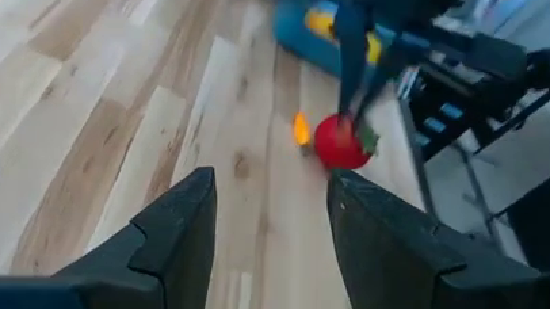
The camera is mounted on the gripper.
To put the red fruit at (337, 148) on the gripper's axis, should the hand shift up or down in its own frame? Down.
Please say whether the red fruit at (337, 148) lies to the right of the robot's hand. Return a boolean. True
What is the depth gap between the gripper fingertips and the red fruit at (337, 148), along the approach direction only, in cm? 33 cm.
